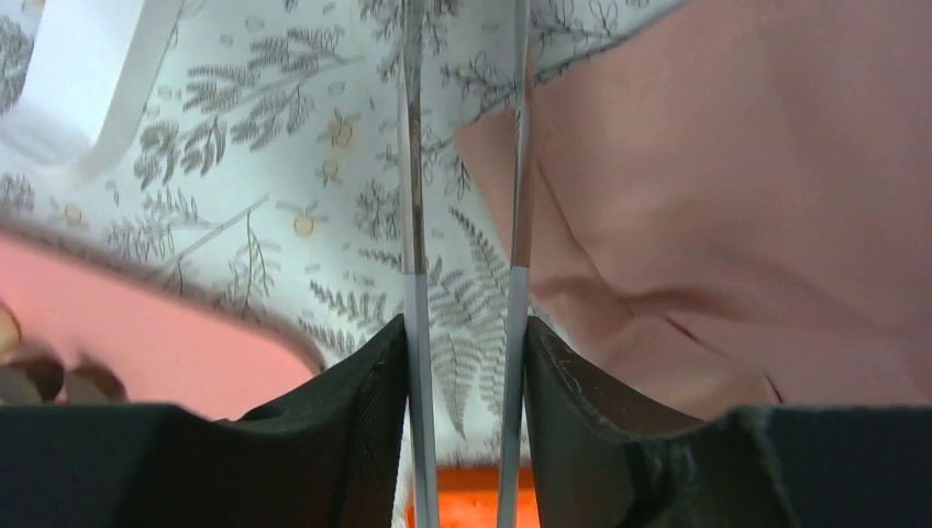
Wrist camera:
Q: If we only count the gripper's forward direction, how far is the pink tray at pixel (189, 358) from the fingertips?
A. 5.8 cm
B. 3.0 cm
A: B
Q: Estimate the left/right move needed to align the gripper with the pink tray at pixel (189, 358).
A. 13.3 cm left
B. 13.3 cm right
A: A
